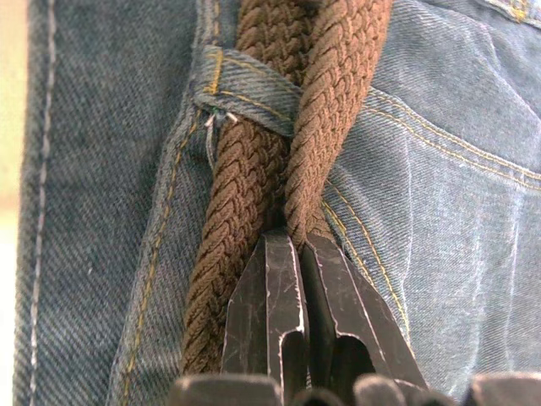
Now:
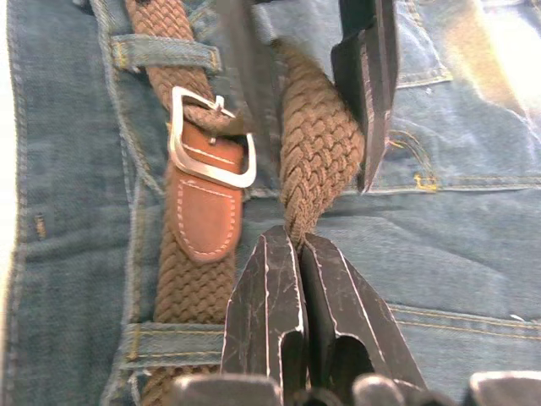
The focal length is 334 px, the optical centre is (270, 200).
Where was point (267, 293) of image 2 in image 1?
on the gripper
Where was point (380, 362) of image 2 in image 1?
on the gripper
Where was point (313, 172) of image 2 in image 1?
moved
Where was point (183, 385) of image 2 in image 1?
on the gripper
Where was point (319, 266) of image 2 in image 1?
on the gripper
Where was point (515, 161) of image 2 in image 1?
out of view
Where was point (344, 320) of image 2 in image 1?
on the gripper
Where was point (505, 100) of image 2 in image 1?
out of view
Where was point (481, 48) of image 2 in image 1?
out of view
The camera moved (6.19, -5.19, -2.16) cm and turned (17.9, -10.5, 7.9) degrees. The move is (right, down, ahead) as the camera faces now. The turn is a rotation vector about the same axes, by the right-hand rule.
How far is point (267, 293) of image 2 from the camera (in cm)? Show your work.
In image 1: it moves with the camera, so can't triangulate
Depth by eye ~ 6.5 cm
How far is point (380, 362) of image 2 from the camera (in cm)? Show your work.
In image 1: it moves with the camera, so can't triangulate
Depth by eye ~ 5.5 cm
